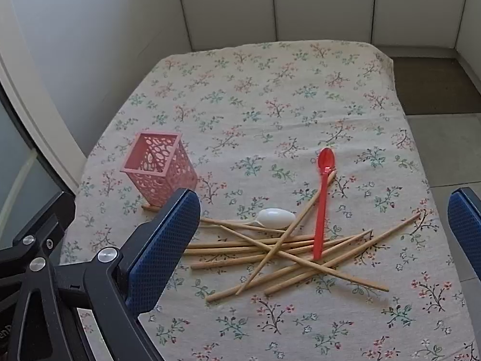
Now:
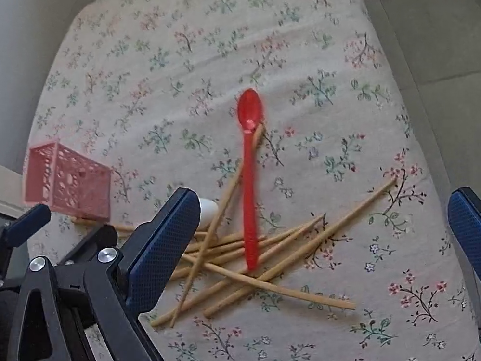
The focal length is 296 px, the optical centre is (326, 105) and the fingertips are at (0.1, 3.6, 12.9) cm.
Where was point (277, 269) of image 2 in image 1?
[334, 262]
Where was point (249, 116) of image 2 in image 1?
[326, 164]
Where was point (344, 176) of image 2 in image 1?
[386, 209]
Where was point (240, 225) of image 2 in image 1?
[310, 230]
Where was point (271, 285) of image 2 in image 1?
[332, 269]
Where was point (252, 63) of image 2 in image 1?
[328, 134]
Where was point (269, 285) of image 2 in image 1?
[331, 270]
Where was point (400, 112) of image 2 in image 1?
[424, 178]
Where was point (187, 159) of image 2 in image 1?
[273, 184]
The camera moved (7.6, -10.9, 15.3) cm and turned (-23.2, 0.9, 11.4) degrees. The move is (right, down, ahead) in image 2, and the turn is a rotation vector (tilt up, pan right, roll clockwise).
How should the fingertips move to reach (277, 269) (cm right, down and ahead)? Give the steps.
Match in image 1: (334, 262)
Lens distortion: noticeable, but triangulation still works here
Without the rotation = (334, 262) rotated by (23.2, -0.9, -11.4) degrees = (345, 127)
Parallax in y = 127 - 269 = -142 px
Pixels from centre = 127 - 105 = 22 px
Depth = (focal length × move down - pixels from centre × move ahead) / parallax = (296 × (-10.9) - 22 × 15.3) / (-142) = (-3226.4 - 336.6) / (-142) = -3563 / (-142) = 25.1 cm
Right of the camera ≈ -4.7 cm
Down from the camera ≈ 15.8 cm
From the fingertips = (right, down, depth) - fingertips = (-4.7, 15.8, 25.1) - (0.1, 3.6, 12.9) = (-4.8, 12.2, 12.2) cm
Would the fingertips close on that exact spot? no
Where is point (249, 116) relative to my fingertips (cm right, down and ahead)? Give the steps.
Match in image 1: (326, 164)
Lens distortion: small
Without the rotation = (326, 164) rotated by (23.2, -0.9, -11.4) degrees = (321, 43)
Parallax in y = 43 - 116 = -73 px
Pixels from centre = 43 - 105 = -62 px
Depth = (focal length × move down - pixels from centre × move ahead) / parallax = (296 × (-10.9) - (-62) × 15.3) / (-73) = (-3226.4 - (-948.6)) / (-73) = -2277.8 / (-73) = 31.2 cm
Right of the camera ≈ -8.3 cm
Down from the camera ≈ 1.2 cm
From the fingertips = (right, down, depth) - fingertips = (-8.3, 1.2, 31.2) - (0.1, 3.6, 12.9) = (-8.4, -2.4, 18.3) cm
Would the fingertips close on that exact spot? no
